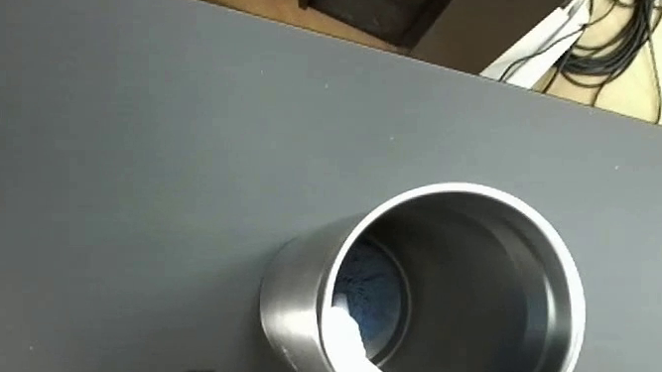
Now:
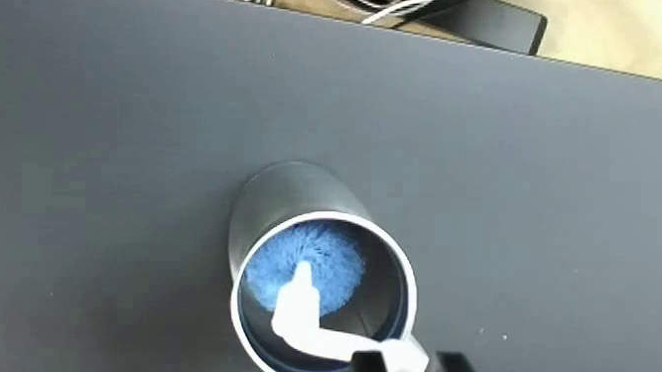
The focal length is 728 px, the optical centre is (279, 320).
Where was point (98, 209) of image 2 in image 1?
[104, 250]
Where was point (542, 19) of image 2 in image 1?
hidden
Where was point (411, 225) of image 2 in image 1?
hidden
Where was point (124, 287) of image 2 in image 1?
[124, 347]
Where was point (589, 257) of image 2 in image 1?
out of view
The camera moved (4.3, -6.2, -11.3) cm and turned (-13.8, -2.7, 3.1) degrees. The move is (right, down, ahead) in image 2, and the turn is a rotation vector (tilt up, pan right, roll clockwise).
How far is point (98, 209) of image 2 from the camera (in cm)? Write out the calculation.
In image 1: (104, 250)
Lens distortion: small
With the camera's turn undone = (104, 250) rotated by (13.8, 2.7, -3.1) degrees = (123, 76)
Shift in y = 76 - 209 = -133 px
Pixels from centre = 76 - 320 = -244 px
Depth = (focal length * move down - pixels from centre * move ahead) / shift = (728 * (-6.2) - (-244) * (-11.3)) / (-133) = (-4513.6 - 2757.2) / (-133) = -7270.8 / (-133) = 54.7 cm
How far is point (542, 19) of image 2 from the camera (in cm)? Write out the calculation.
In image 1: hidden, so can't triangulate
Depth ~ 123.2 cm
